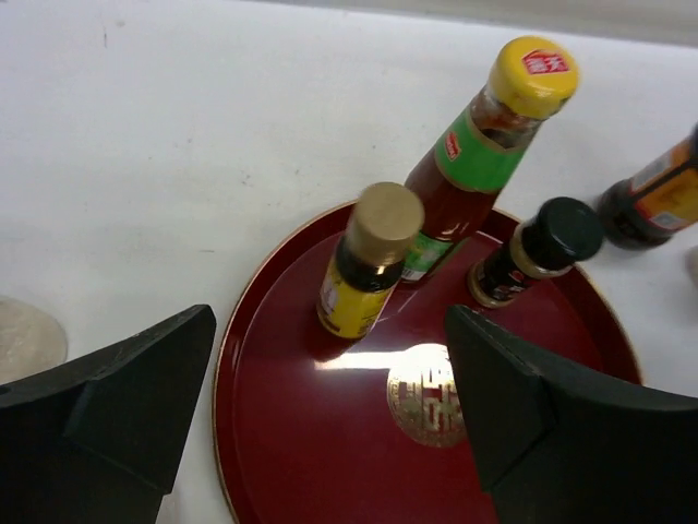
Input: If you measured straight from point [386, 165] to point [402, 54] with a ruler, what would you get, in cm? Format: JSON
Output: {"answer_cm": 14}
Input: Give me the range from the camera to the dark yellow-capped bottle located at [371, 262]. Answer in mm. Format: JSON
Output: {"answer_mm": 189}
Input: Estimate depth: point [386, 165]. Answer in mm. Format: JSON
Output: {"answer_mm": 371}
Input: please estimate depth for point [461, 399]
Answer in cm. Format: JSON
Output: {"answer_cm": 13}
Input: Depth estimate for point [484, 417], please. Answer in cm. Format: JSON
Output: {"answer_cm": 11}
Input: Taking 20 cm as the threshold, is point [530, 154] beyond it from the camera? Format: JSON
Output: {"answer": true}
